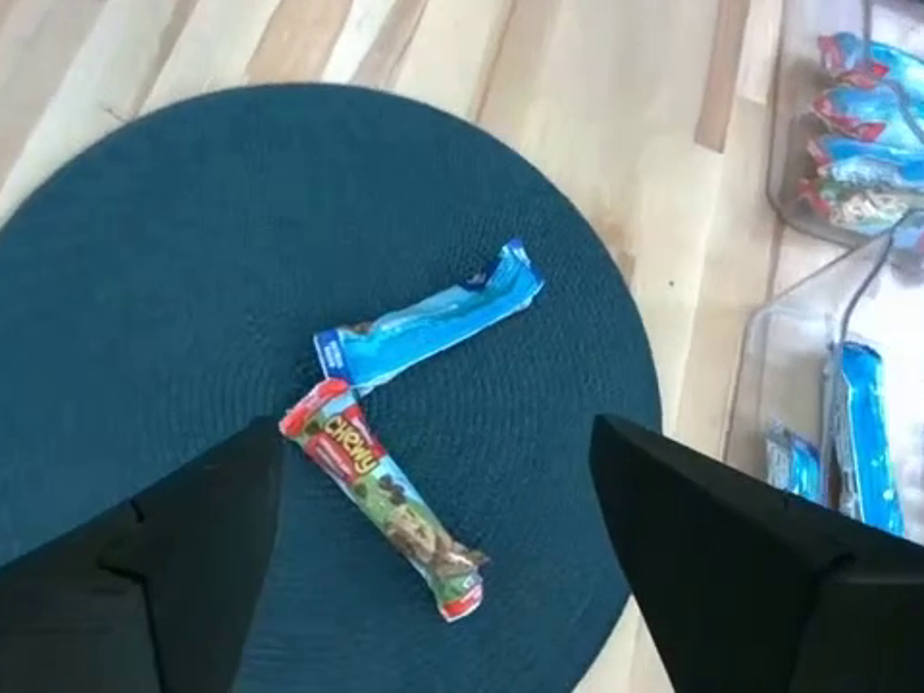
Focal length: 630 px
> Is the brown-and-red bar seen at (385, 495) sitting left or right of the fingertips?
Left
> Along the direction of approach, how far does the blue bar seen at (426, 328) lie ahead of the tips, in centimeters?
21.2 centimeters
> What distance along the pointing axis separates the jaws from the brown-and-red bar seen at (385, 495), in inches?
6.2 inches
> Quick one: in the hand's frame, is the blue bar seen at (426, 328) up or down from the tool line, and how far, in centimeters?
Down: 5.3 centimeters
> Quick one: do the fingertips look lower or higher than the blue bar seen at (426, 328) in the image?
Lower
